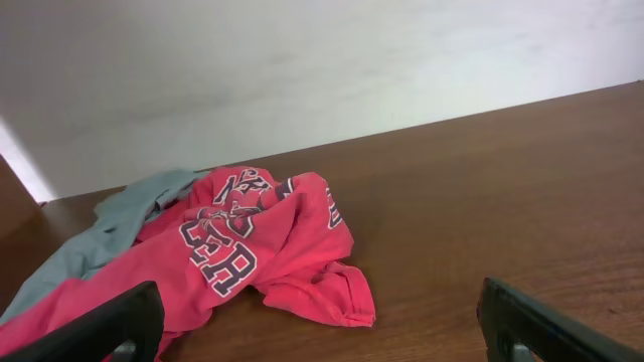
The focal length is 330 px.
Q1. Taking depth into account, what's the distance between the spot at column 231, row 105 and the spot at column 246, row 199?
A1. ~313mm

Q2. nearer the camera? the spot at column 231, row 105 or the spot at column 246, row 199
A2. the spot at column 246, row 199

Q3. Distance of the spot at column 585, row 123 from the lens?
A3. ~504mm

Q4. How far from the camera would you say the spot at column 331, row 20 is?
A4. ~524mm

